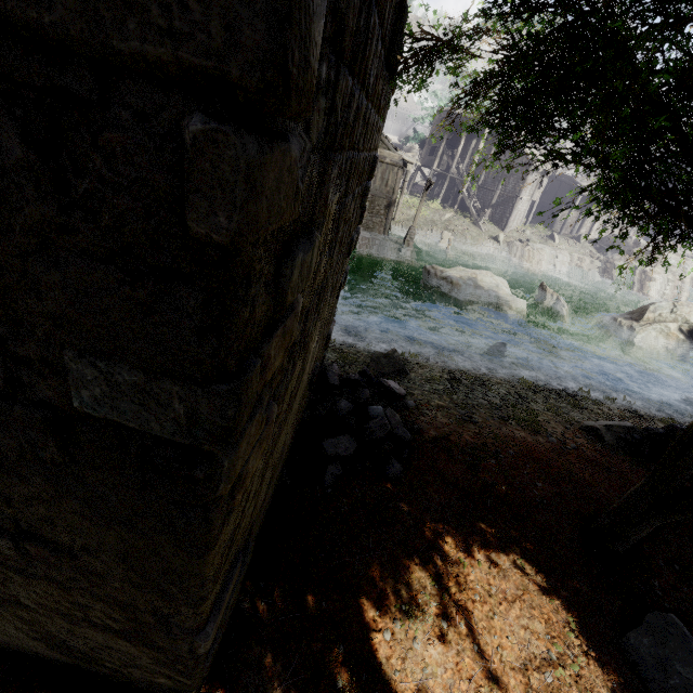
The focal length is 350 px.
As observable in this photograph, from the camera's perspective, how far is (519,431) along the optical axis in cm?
878

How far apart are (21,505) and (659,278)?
46710 mm

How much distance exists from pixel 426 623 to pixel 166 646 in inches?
125

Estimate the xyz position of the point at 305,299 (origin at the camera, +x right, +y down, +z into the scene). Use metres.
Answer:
(-0.32, -0.38, 2.77)

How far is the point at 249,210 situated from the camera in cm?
103

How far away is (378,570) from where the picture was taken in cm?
483

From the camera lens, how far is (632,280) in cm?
3447

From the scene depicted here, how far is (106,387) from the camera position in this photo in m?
1.40

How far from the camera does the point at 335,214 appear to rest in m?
3.11

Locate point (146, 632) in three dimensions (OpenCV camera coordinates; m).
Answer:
(-1.53, 2.20, 2.66)

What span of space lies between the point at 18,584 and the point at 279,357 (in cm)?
264

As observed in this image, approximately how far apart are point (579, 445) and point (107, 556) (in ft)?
32.5

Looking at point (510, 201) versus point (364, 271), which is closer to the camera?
point (364, 271)

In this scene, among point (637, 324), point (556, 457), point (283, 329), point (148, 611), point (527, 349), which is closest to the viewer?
point (283, 329)

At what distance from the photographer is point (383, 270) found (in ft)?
80.5

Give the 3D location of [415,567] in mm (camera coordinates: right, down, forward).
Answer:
(984, 3168, 4957)

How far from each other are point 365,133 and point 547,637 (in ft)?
21.5

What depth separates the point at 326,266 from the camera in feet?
11.8

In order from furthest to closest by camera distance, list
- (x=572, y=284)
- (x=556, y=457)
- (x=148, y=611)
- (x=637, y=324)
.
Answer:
1. (x=572, y=284)
2. (x=637, y=324)
3. (x=556, y=457)
4. (x=148, y=611)

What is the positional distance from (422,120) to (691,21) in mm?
49848

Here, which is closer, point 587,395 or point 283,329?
point 283,329

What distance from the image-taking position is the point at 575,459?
7926 mm

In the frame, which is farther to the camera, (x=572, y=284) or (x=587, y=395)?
(x=572, y=284)
